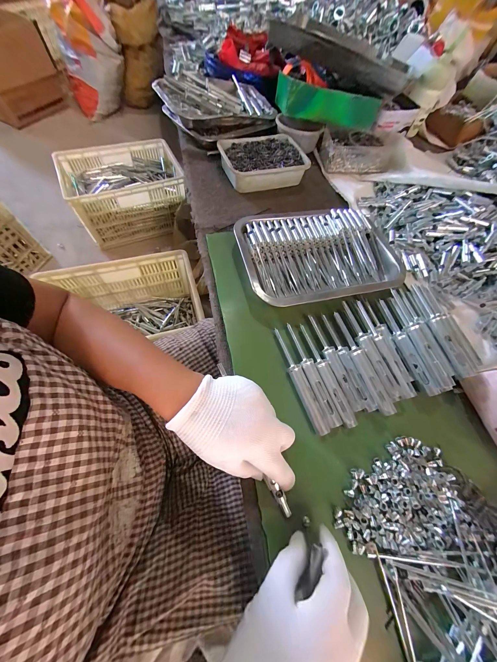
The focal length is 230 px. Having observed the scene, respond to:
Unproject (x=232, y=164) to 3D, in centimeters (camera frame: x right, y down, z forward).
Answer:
(-3.3, -33.1, 45.6)

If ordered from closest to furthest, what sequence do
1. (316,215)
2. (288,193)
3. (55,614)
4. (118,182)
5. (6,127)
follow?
(55,614), (316,215), (288,193), (118,182), (6,127)

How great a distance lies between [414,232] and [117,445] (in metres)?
0.578

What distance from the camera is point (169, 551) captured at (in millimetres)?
325

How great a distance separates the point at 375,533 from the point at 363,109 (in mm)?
784

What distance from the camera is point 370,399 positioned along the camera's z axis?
11.65 inches

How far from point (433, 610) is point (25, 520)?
0.356 m

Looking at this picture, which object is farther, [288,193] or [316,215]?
[288,193]

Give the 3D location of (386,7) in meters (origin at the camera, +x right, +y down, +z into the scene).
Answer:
(0.385, -0.902, 0.638)

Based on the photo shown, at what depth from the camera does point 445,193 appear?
0.445 meters

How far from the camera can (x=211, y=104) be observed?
54.1 centimetres

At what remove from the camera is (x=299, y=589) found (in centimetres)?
18.8

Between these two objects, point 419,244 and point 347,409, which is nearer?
point 347,409

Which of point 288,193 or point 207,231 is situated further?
point 288,193

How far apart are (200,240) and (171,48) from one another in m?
0.988

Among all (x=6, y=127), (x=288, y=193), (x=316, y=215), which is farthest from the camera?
(x=6, y=127)

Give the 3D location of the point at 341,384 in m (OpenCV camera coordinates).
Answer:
(0.123, 0.071, 0.303)

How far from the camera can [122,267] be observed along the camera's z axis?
2.469ft

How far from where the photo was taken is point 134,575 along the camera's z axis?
29.6cm

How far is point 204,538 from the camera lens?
13.45 inches

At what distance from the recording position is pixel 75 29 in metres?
1.323

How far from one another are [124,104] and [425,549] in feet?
10.050

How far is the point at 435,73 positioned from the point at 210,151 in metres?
0.547
